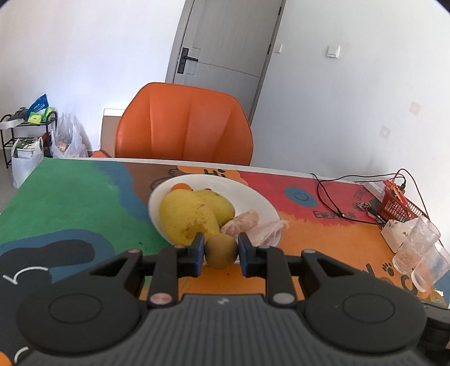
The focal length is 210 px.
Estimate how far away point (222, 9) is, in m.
1.306
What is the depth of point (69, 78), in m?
1.249
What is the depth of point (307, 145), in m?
1.247
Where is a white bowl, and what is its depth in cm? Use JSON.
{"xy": [242, 197], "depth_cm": 37.7}
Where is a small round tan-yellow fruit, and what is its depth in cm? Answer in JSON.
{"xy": [221, 247], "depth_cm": 12.9}
